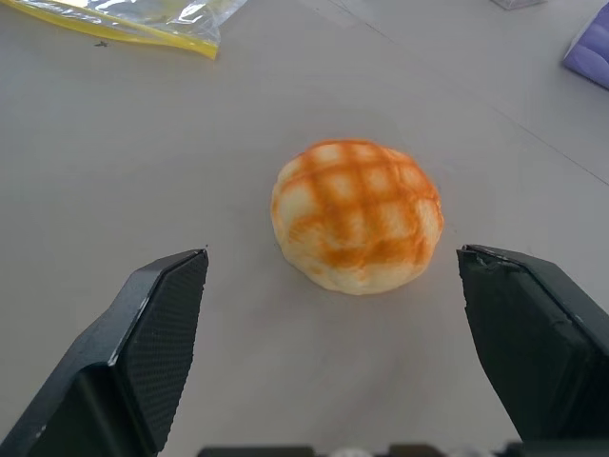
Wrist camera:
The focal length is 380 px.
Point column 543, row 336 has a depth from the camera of 6.5cm.
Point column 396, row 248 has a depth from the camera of 17.3cm.
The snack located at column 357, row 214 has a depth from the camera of 16.9cm.
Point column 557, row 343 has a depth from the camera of 6.2cm.
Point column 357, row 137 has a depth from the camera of 26.8cm.
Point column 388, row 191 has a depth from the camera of 17.5cm.
